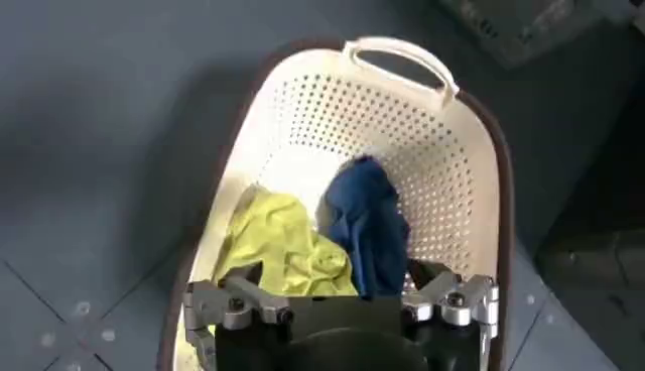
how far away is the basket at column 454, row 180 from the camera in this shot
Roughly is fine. 44cm
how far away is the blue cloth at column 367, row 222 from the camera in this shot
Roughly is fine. 50cm
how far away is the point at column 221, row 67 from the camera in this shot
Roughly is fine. 55cm
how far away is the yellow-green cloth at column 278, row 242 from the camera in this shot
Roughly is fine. 43cm
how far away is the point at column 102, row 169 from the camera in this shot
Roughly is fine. 46cm
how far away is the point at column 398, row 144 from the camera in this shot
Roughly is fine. 49cm
